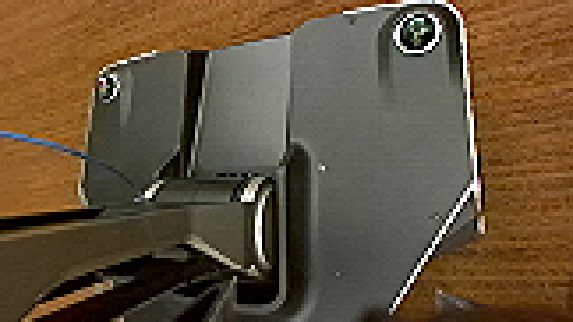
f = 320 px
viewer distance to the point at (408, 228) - 39.4 cm.
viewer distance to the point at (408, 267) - 39.1 cm.
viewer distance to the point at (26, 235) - 17.8 cm.
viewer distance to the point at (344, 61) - 44.6 cm.
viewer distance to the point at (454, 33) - 39.7 cm.
